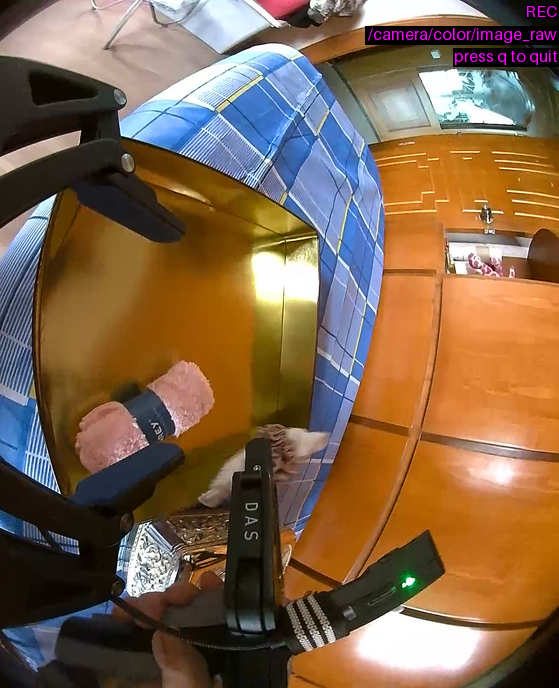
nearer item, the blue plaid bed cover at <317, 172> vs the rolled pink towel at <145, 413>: the rolled pink towel
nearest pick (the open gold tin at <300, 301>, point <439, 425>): the open gold tin at <300, 301>
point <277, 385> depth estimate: 33.6 cm
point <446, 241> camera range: 58.5 cm
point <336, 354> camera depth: 44.6 cm
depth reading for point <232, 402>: 28.4 cm
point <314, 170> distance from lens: 36.5 cm
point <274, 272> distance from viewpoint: 31.6 cm
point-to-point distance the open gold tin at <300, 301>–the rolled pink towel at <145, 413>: 22.0 cm
